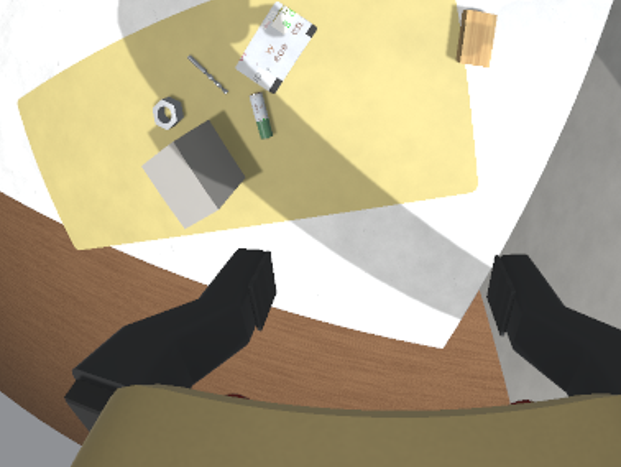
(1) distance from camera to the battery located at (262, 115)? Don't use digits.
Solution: Thirty-eight centimetres.
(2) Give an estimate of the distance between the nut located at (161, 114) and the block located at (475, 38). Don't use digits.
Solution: Thirty-six centimetres.
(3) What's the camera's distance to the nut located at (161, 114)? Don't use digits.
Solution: Forty-one centimetres.
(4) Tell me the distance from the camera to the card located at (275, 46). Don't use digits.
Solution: Thirty-five centimetres.
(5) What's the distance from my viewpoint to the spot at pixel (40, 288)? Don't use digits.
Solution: One hundred eighty-two centimetres.
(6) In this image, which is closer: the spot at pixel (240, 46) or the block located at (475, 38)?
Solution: The block located at (475, 38).
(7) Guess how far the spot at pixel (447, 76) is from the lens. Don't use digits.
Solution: Thirty-four centimetres.
